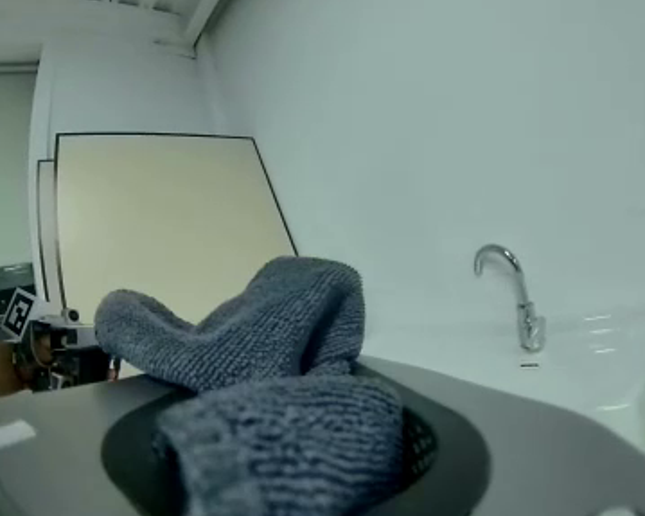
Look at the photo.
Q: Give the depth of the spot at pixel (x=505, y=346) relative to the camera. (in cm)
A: 72 centimeters
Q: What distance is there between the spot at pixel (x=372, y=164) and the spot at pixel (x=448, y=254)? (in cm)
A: 40 centimeters
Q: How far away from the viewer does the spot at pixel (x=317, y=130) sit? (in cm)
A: 103 centimeters
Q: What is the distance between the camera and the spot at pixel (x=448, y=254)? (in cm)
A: 80 centimeters
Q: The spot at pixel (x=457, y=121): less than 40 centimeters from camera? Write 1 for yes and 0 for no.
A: 0
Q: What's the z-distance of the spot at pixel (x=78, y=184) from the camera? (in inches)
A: 29 inches
